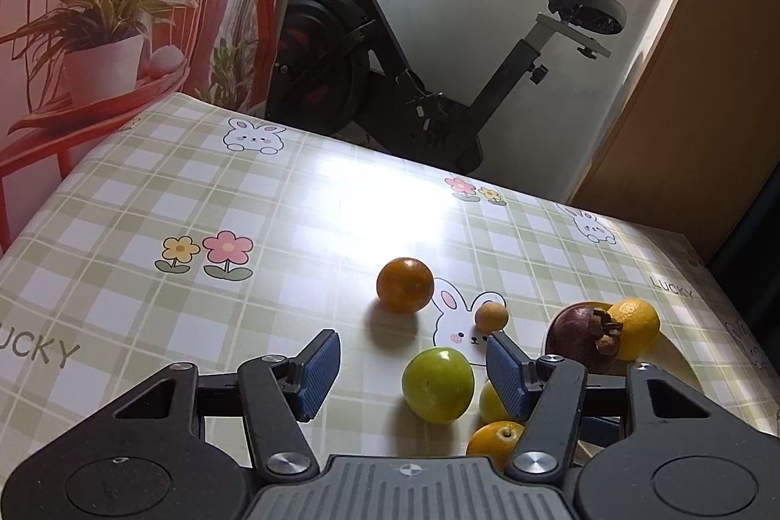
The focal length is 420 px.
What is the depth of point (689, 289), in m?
0.514
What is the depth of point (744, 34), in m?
0.473
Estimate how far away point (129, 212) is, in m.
0.299
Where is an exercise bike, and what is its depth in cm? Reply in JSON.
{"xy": [375, 18], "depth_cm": 104.8}
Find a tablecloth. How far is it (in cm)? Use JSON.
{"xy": [168, 210], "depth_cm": 31.9}
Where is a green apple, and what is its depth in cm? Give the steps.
Pixel: (437, 385)
Edges: (401, 385), (475, 385)
Span in pixels = 475 - 401 = 74 px
True span ~ 4.5 cm
Depth = focal length * true span / span in pixels = 420 * 4.5 / 74 = 25.5 cm
